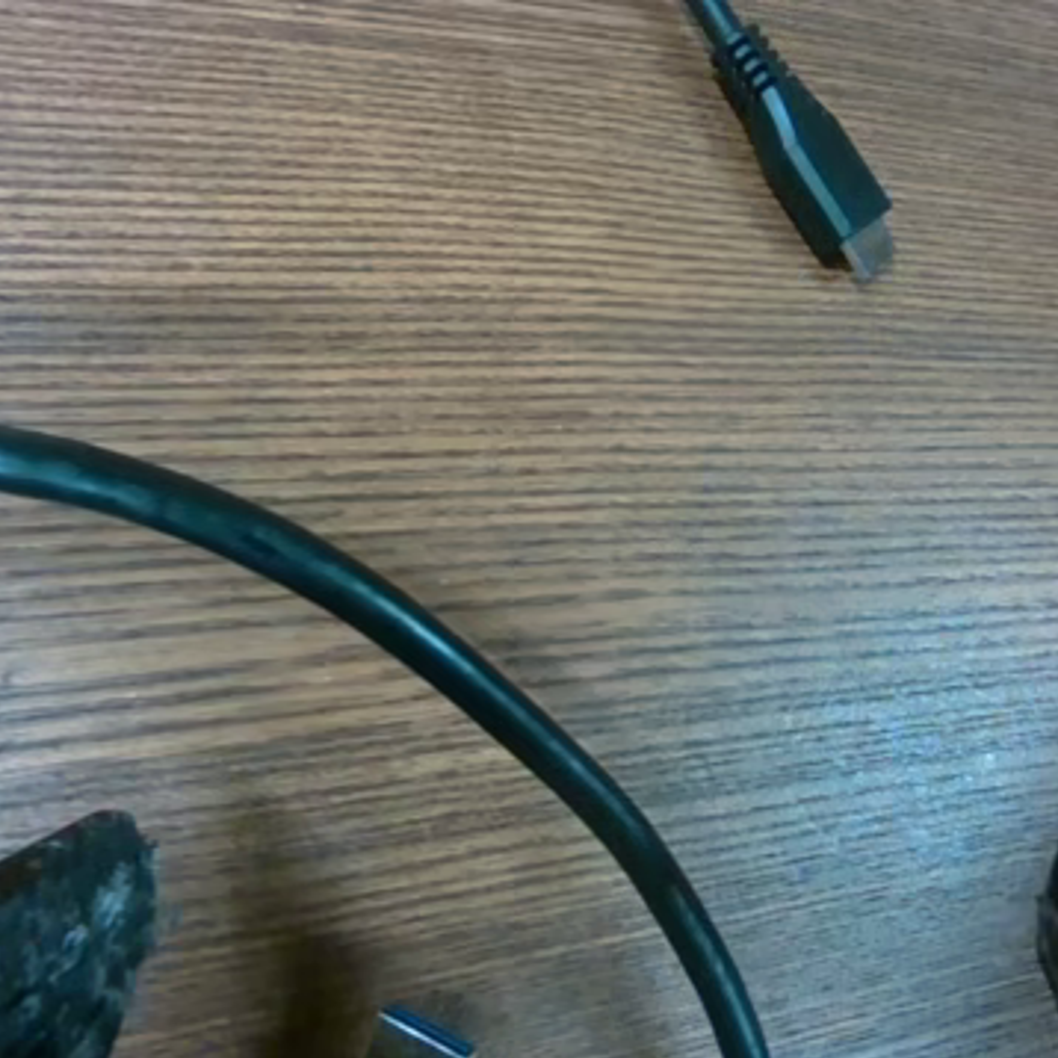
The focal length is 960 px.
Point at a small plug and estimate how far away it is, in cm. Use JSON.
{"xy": [834, 202], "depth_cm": 15.6}
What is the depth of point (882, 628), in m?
0.15
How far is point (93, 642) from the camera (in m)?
0.12
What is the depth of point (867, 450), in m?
0.16
